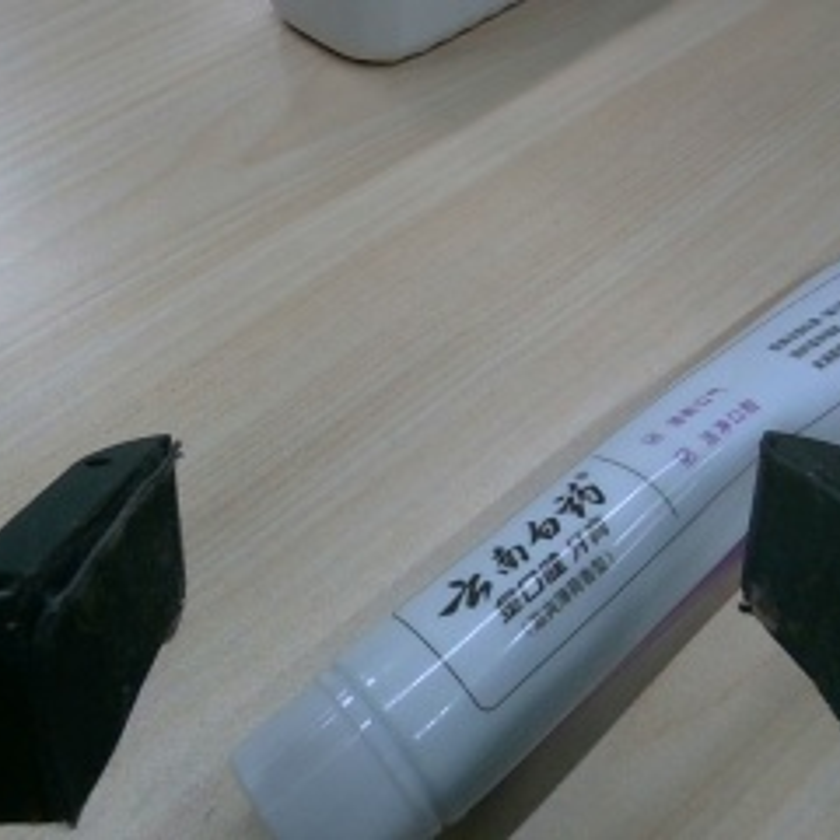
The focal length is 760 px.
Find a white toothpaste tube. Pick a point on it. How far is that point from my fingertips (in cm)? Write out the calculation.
Where the fingertips would meet: pixel (470, 470), depth: about 11.4 cm
White toothpaste tube: pixel (645, 540), depth: about 11.9 cm
Ahead = object depth - fingertip depth = 11.9 - 11.4 = 0.5 cm
Right of the fingertips: about 2.8 cm
Down from the fingertips: about 1.2 cm
Straight-line distance = sqrt(ahead^2 + right^2 + down^2) = sqrt(0.5^2 + 2.8^2 + 1.2^2) = 3.1 cm
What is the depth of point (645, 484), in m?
0.123
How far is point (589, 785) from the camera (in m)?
0.123
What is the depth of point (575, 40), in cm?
25.4
